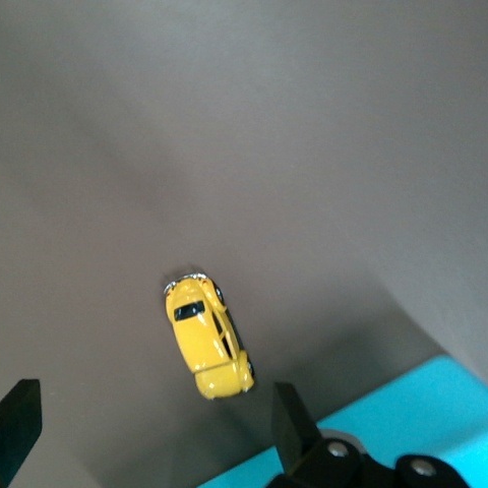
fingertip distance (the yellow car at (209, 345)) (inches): 5.6
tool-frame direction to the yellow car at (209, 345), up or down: down
